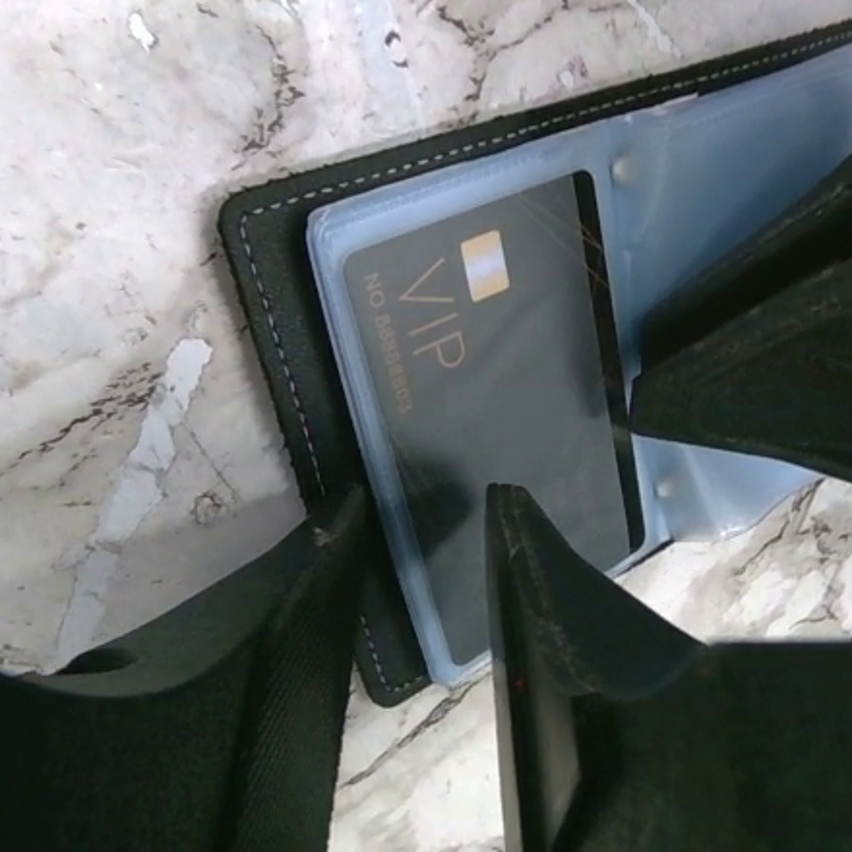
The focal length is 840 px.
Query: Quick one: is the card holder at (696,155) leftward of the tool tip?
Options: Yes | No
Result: No
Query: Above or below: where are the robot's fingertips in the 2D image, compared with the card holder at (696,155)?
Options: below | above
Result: below
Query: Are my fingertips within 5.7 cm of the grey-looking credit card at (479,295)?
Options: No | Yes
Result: Yes
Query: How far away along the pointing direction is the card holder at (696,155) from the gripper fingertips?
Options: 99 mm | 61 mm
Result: 61 mm
